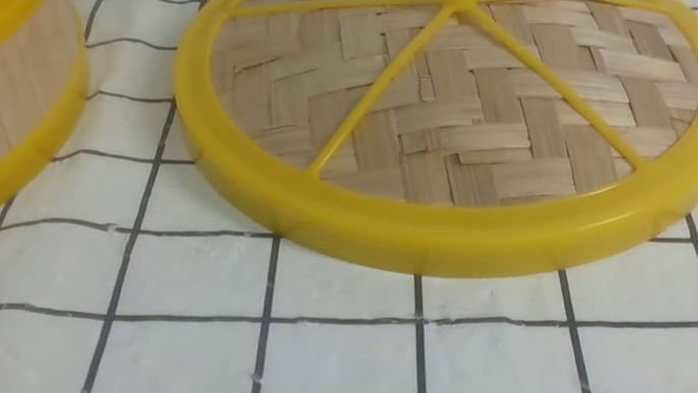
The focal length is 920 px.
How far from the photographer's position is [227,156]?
33.2 centimetres

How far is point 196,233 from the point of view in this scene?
1.083 ft

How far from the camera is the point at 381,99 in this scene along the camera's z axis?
341mm

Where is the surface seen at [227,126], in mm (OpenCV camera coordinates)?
(-45, -26, 342)

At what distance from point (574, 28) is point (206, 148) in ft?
0.501

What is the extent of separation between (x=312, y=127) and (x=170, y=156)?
0.063 metres

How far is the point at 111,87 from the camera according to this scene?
397 mm

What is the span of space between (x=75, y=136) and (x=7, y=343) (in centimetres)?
10.5

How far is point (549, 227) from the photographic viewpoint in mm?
302

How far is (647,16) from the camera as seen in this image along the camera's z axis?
38.2cm

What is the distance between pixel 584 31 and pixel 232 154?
0.148 metres

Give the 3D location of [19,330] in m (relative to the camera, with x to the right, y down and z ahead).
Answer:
(-0.106, 0.043, 0.299)

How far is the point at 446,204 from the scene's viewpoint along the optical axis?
30.9cm

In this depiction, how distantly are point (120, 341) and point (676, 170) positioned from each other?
0.196 metres

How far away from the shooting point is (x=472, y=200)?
1.015 feet

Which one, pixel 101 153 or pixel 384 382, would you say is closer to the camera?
pixel 384 382

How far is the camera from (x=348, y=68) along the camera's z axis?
355 millimetres

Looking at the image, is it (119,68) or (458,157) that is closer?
(458,157)

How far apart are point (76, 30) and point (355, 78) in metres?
0.121

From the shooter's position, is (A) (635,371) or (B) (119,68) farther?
(B) (119,68)

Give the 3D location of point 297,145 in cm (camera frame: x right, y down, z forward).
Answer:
(-1.8, -1.8, 33.0)
